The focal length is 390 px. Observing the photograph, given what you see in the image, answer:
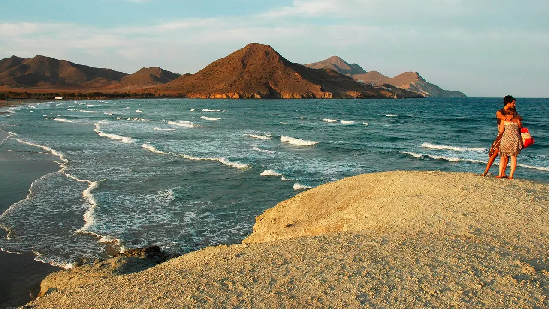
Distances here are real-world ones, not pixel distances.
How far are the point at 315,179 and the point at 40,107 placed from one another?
59574 millimetres

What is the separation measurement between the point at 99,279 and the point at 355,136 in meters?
23.7

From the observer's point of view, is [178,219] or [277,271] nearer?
[277,271]

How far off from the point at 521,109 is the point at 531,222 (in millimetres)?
68193

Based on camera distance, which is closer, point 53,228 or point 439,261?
point 439,261

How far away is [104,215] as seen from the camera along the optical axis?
9.73 metres

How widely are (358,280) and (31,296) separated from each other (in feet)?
16.5

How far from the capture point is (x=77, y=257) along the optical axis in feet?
24.2

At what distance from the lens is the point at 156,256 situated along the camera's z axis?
22.5ft

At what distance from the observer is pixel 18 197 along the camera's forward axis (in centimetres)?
1122

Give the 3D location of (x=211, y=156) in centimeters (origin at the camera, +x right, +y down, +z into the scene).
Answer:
(-296, 11, 1816)

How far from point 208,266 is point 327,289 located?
63.0 inches

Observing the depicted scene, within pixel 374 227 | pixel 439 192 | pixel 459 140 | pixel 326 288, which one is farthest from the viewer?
pixel 459 140

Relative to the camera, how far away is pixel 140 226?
9.01m

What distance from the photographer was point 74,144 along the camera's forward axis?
72.6 feet

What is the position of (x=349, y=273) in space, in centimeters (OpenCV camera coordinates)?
(80, 128, 417)

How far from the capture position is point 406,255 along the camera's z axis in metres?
4.55

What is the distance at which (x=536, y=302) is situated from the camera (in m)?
3.55

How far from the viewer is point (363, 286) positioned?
12.8 feet

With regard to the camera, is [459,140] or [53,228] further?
[459,140]

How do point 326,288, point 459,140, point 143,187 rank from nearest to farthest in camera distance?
point 326,288 < point 143,187 < point 459,140

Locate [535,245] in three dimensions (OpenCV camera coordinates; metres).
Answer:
(3.24, 1.13, 4.84)

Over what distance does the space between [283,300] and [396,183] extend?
4.80 metres
